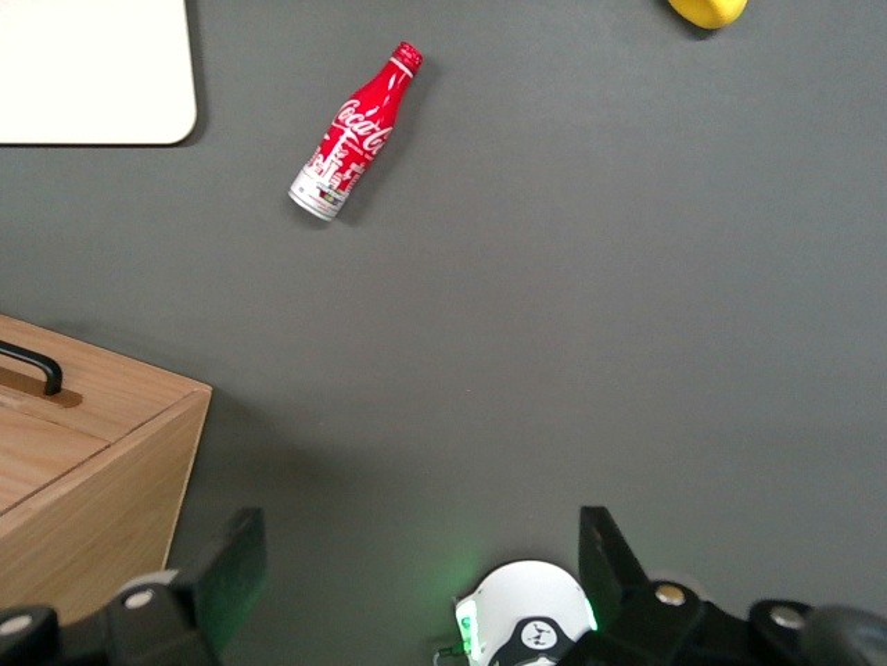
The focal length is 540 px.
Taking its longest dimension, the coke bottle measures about 0.189 metres.
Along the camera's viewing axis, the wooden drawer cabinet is 0.439 metres out.
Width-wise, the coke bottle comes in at 0.053 metres.
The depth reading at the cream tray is 0.544 metres.
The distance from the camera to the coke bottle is 0.512 metres.
